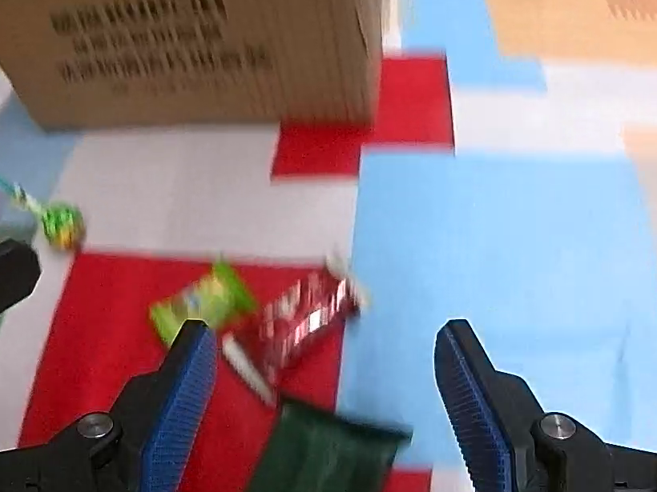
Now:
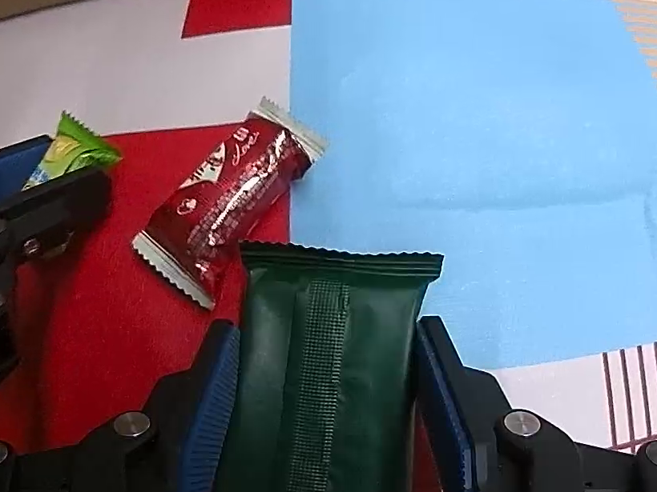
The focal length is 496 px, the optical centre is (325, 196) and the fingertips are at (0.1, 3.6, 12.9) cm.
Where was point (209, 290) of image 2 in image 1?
[274, 395]
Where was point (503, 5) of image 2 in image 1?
[533, 168]
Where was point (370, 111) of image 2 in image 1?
[412, 266]
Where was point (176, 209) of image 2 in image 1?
[260, 331]
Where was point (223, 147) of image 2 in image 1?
[299, 287]
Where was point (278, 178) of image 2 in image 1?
[336, 319]
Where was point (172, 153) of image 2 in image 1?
[258, 281]
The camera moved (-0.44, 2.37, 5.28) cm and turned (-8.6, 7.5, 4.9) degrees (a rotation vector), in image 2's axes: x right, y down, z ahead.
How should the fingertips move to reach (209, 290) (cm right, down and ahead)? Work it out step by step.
Same point in image 1: (274, 395)
Lens distortion: too large to triangulate
Depth ≈ 13.6 cm
Right of the camera = (x - centre x) * depth / focal length = (209 - 325) * 13.6 / 496 = -3.2 cm
Down from the camera = (y - centre y) * depth / focal length = (290 - 196) * 13.6 / 496 = 2.6 cm
From the fingertips = (right, down, depth) - fingertips = (-3.2, 2.6, 13.6) - (0.1, 3.6, 12.9) = (-3.3, -1.0, 0.7) cm
Would closing now pinch that exact spot? maybe
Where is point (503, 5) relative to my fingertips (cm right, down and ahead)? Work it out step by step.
Same point in image 1: (533, 168)
Lens distortion: too large to triangulate
Depth ≈ 19.1 cm
Right of the camera ≈ 7.6 cm
Down from the camera ≈ -8.2 cm
From the fingertips = (right, down, depth) - fingertips = (7.6, -8.2, 19.1) - (0.1, 3.6, 12.9) = (7.5, -11.8, 6.2) cm
Would closing now pinch that exact spot? no
